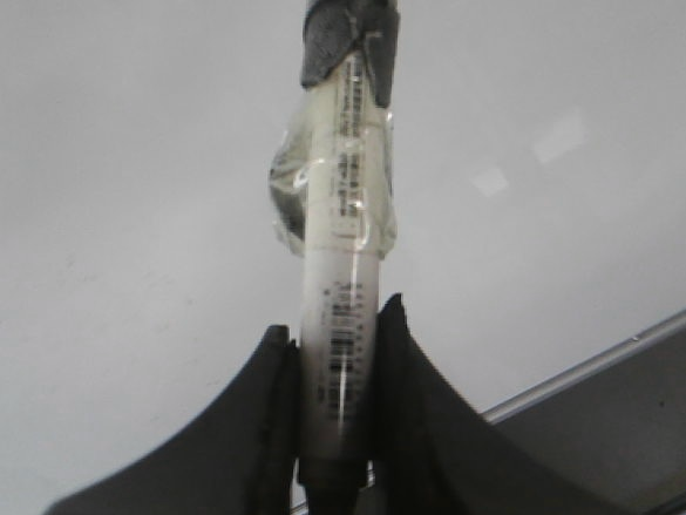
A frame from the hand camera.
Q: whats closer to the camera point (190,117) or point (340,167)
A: point (340,167)
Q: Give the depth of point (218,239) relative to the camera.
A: 31.6 cm
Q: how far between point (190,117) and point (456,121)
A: 13.7 cm
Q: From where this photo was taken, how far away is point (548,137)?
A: 32.0 cm
